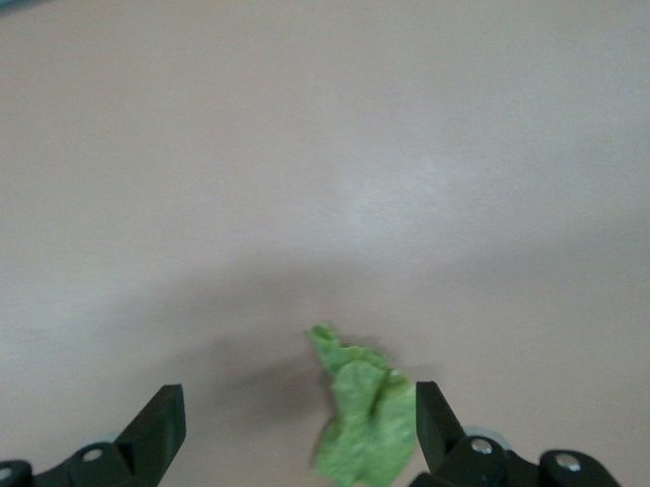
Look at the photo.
Query: What distance is the lettuce located at (368, 420) from the camera at?
Result: 244 millimeters.
Query: How far back from the lens is pixel (344, 426)?
Result: 247 millimeters.
Query: Please tell me the depth of pixel (516, 369) as seen from the camera.
Result: 270 millimeters.
